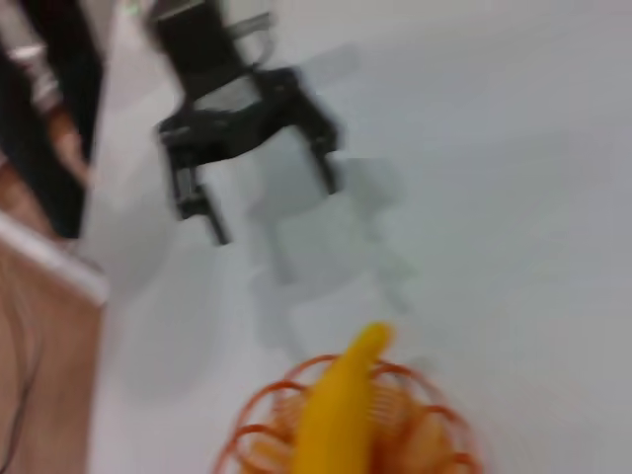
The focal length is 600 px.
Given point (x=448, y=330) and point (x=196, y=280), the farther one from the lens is point (x=196, y=280).
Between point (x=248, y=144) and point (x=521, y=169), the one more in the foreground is point (x=248, y=144).
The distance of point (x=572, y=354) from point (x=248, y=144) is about 21.5 cm.
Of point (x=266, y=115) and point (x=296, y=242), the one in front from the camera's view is point (x=266, y=115).
